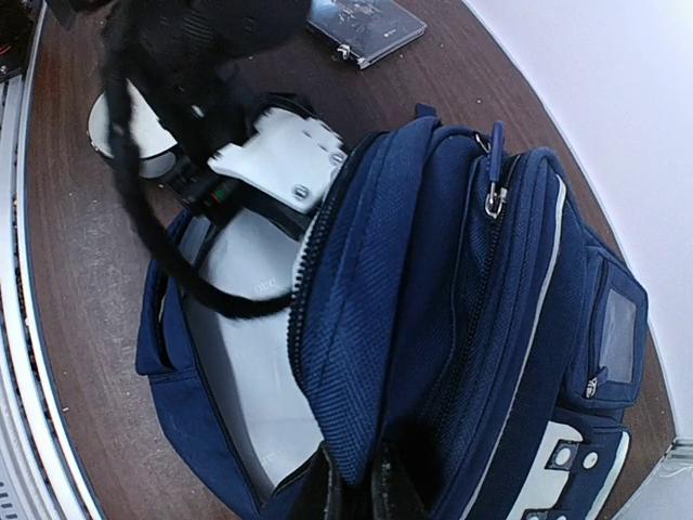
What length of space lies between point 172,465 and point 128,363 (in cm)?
9.5

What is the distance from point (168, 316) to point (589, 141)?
591mm

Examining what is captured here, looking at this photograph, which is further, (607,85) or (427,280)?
(607,85)

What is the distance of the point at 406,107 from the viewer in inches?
16.39

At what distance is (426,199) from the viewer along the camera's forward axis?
0.348ft

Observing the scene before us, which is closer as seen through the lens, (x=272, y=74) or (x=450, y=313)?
(x=450, y=313)

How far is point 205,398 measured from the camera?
0.734 ft

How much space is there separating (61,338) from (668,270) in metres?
0.741

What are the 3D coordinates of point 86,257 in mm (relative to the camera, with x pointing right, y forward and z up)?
(-248, 281, 0)

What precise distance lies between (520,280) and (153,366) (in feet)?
0.772

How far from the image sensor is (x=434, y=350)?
0.336 ft

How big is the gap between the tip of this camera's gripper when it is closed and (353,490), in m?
0.021

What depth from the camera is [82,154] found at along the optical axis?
1.002 ft

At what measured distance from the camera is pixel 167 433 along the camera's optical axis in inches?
9.13

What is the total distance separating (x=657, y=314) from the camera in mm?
428

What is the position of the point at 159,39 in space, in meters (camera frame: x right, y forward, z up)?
(-0.079, 0.118, 0.090)

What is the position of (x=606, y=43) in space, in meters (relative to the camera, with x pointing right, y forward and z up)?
(0.363, 0.373, 0.304)

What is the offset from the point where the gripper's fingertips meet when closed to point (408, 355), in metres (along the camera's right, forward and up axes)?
(0.014, 0.004, 0.028)

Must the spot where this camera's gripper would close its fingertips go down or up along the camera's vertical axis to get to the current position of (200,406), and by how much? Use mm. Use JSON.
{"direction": "down", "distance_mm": 48}

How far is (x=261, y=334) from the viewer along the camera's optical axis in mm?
277

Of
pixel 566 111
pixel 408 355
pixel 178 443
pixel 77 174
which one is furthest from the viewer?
pixel 566 111

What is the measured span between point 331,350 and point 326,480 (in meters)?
0.030

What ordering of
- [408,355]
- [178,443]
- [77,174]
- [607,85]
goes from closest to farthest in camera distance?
1. [408,355]
2. [178,443]
3. [77,174]
4. [607,85]

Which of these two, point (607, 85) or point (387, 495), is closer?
point (387, 495)

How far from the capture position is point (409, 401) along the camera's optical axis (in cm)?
9.5

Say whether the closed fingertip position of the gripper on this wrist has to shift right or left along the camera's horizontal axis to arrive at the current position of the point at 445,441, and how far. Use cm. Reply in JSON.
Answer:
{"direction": "right", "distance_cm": 2.4}
